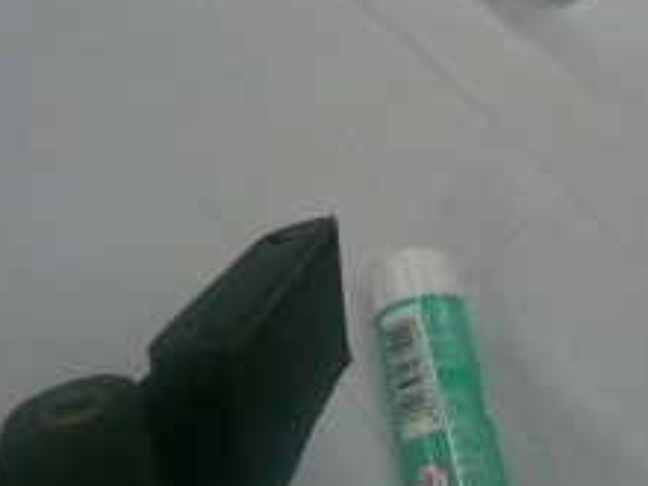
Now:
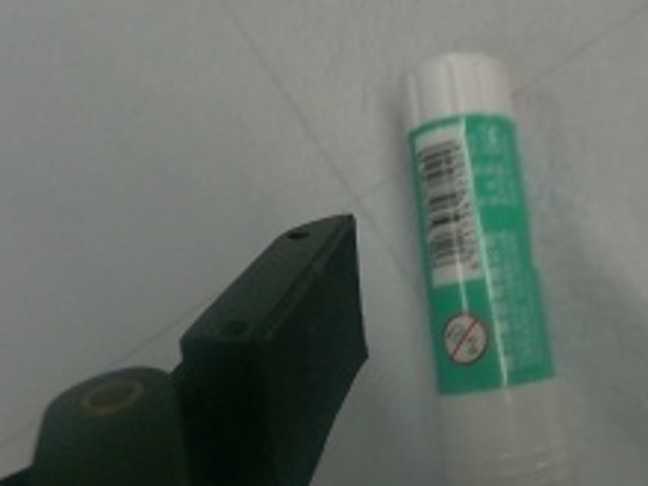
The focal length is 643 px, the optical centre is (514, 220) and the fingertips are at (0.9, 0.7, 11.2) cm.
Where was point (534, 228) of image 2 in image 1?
[486, 384]
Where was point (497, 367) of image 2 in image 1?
out of view
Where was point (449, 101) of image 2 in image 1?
[406, 286]
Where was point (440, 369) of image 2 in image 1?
out of view
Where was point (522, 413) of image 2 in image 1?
out of view
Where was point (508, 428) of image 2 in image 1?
out of view
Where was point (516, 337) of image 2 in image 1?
[476, 477]
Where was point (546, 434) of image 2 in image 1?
out of view
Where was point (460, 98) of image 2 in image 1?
[415, 283]
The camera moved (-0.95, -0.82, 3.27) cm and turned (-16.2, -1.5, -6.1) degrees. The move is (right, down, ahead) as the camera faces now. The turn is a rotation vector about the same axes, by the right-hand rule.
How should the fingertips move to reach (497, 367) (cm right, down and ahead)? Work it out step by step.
Match in image 1: out of view, so can't triangulate
Depth by eye ≈ 12.9 cm
Right of the camera = (x - centre x) × depth / focal length = (497 - 514) × 12.9 / 643 = -0.3 cm
Down from the camera = (y - centre y) × depth / focal length = (367 - 220) × 12.9 / 643 = 2.9 cm
Offset = (right, down, depth) - fingertips = (-0.3, 2.9, 12.9) - (0.9, 0.7, 11.2) = (-1.2, 2.2, 1.7) cm
Between the fingers? no
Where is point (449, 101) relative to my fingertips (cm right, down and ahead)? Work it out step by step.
Match in image 1: (406, 286)
Lens distortion: small
Corrected for the turn = (406, 286) rotated by (16.2, 1.5, 6.1) degrees = (425, 92)
Disparity in x = 425 - 449 = -24 px
Pixels from centre = 425 - 514 = -89 px
Depth = (focal length × move right - pixels from centre × move ahead) / disparity = (643 × (-0.95) - (-89) × 3.27) / (-24) = (-610.85 - (-291.03)) / (-24) = -319.82 / (-24) = 13.3 cm
Right of the camera = (x - centre x) × depth / focal length = (449 - 514) × 13.3 / 643 = -1.3 cm
Down from the camera = (y - centre y) × depth / focal length = (101 - 220) × 13.3 / 643 = -2.5 cm
Offset = (right, down, depth) - fingertips = (-1.3, -2.5, 13.3) - (0.9, 0.7, 11.2) = (-2.2, -3.2, 2.1) cm
Between the fingers? no
